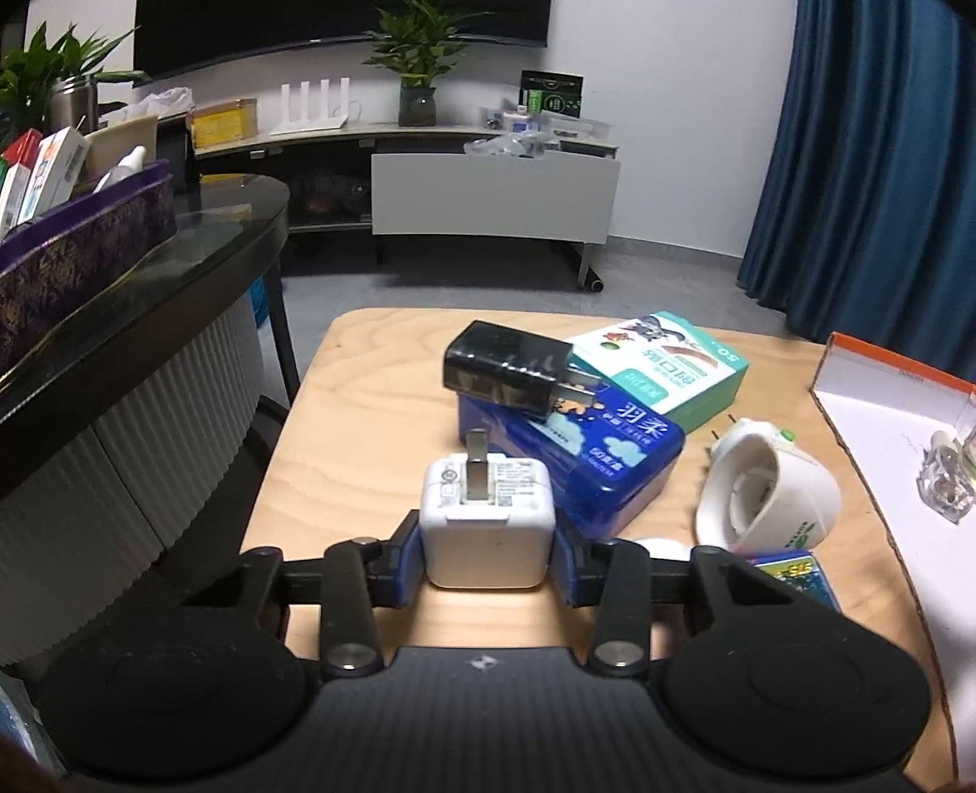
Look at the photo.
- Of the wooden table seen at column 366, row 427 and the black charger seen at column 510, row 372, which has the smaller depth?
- The black charger.
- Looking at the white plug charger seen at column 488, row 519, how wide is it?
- 0.036 m.
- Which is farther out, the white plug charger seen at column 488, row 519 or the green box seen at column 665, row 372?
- The green box.
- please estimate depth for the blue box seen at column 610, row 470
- 0.164 m.
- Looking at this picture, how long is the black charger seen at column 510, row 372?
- 0.067 m.
